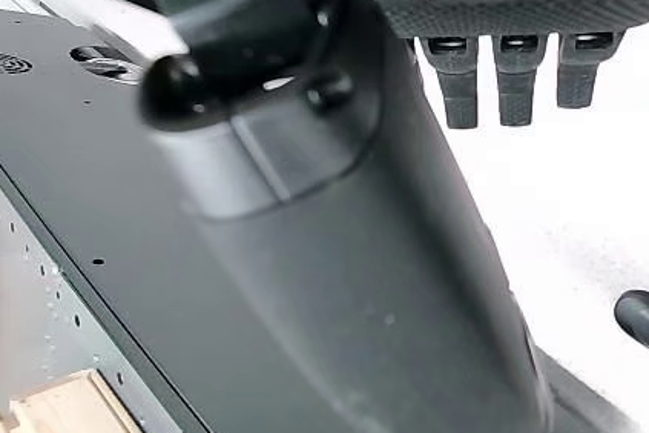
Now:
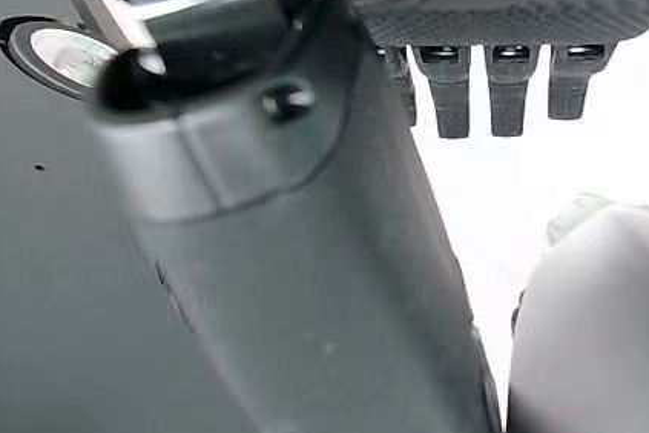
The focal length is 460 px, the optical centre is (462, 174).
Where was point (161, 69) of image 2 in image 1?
on the gripper
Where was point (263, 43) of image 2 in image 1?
on the gripper
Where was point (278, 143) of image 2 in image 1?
moved
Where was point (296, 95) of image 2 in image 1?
moved
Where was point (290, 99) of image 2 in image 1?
moved
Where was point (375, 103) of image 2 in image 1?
on the gripper
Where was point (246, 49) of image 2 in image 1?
on the gripper
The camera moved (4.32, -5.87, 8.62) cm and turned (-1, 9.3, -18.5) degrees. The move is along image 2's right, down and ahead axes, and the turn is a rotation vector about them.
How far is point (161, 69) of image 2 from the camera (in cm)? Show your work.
Match in image 1: it moves with the camera, so can't triangulate
Estimated depth: about 5.5 cm
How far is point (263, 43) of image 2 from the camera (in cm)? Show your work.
Match in image 1: it moves with the camera, so can't triangulate
Estimated depth: about 5.4 cm
